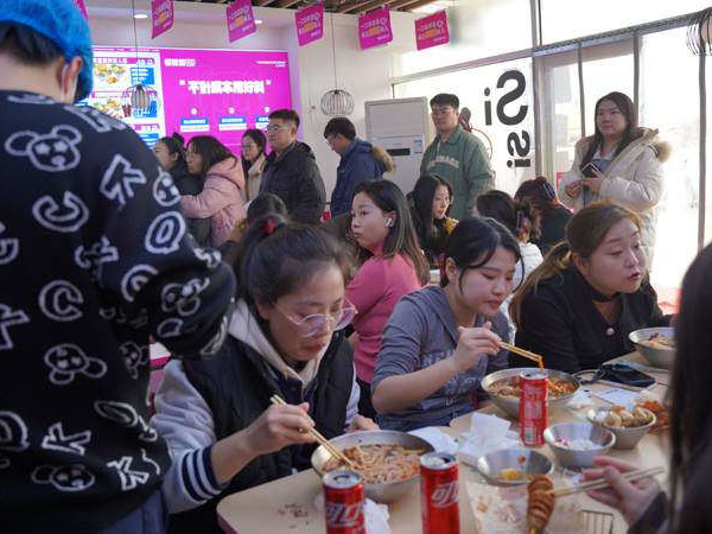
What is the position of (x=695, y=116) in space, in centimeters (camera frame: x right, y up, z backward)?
(306, 135, -575)

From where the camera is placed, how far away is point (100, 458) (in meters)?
1.02

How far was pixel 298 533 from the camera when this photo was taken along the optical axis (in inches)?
50.7

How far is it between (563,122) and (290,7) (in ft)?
12.6

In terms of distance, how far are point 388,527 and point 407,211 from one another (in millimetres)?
2107

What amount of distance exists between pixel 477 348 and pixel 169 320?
107cm

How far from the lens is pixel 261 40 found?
330 inches

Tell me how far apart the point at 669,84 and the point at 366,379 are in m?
4.75

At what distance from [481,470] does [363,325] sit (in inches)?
60.3

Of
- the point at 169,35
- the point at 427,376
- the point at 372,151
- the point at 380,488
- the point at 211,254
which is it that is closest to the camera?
the point at 211,254

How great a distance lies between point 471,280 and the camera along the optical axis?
7.21 feet

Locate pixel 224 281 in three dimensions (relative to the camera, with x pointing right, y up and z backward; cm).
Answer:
(-22, -2, -106)

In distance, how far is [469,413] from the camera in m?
2.04

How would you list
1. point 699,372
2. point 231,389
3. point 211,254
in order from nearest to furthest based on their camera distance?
point 699,372 → point 211,254 → point 231,389

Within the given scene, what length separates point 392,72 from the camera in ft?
30.7

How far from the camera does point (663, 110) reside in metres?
5.99

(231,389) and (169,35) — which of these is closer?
(231,389)

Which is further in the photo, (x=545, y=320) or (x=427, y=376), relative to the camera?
(x=545, y=320)

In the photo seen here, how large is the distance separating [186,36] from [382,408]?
7.10 meters

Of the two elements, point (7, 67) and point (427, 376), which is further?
point (427, 376)

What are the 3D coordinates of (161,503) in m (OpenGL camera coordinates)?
(-0.39, -0.47, -1.26)

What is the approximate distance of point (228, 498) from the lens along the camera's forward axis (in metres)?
1.44

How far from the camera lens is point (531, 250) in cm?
341
